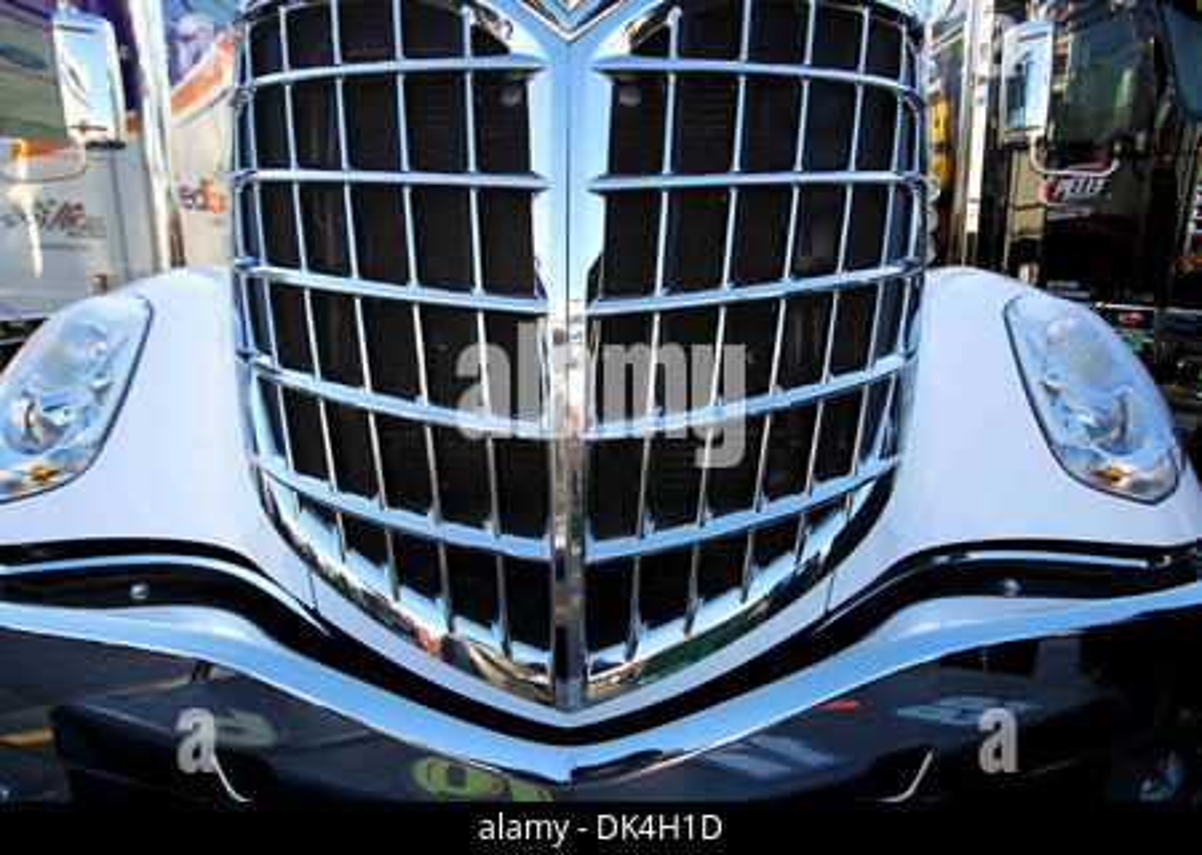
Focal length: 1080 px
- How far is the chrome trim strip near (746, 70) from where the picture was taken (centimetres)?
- Depth: 176.5 centimetres.
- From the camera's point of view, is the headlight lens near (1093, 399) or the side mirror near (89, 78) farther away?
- The side mirror is further away.
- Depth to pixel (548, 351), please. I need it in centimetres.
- The camera is 173.9 centimetres from pixel (548, 351).
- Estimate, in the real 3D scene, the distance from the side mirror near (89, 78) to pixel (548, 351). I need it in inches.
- roughly 77.1 inches
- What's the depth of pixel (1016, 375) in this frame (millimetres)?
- Its depth is about 2139 millimetres.
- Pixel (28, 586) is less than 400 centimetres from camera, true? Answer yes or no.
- Yes
